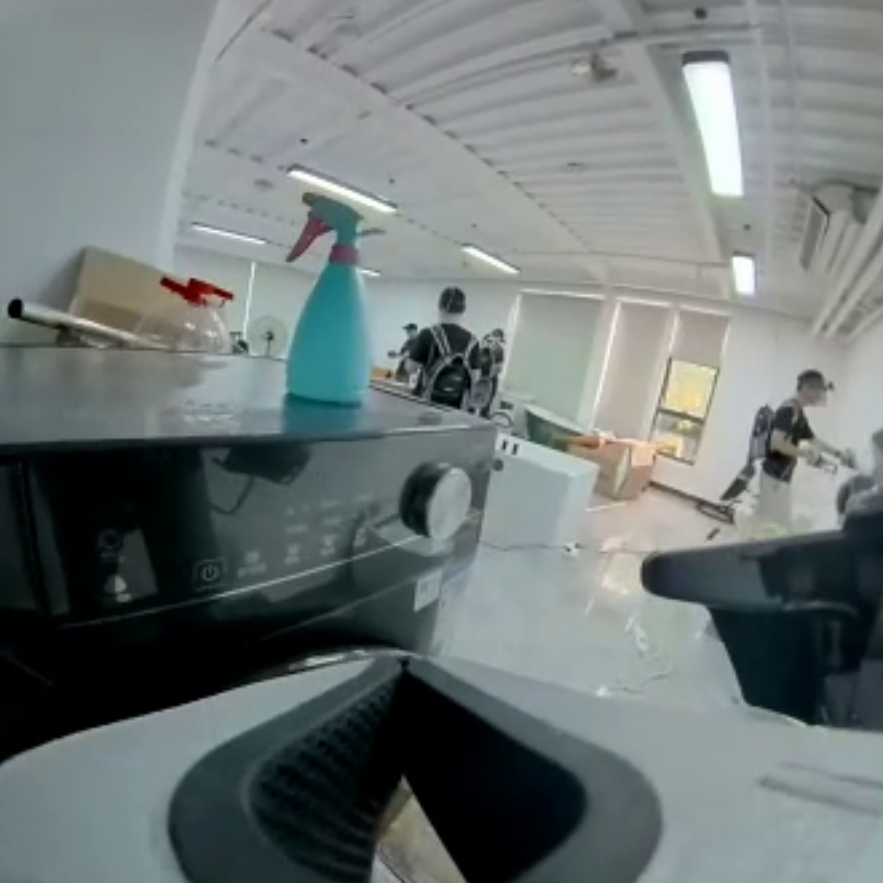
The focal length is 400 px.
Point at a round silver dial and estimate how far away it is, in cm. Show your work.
Position in the image: (437, 499)
Edge pixels: (421, 536), (449, 466)
Span in the image = √((449 - 421)² + (536 - 466)²) = 75 px
Actual span ≈ 6.1 cm
Depth = focal length × actual span / span in the image = 400 × 6.1 / 75 = 32.5 cm
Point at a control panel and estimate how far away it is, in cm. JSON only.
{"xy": [119, 549], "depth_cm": 17.5}
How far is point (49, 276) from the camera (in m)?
1.031
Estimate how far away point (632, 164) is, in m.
2.370
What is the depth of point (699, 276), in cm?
387.0
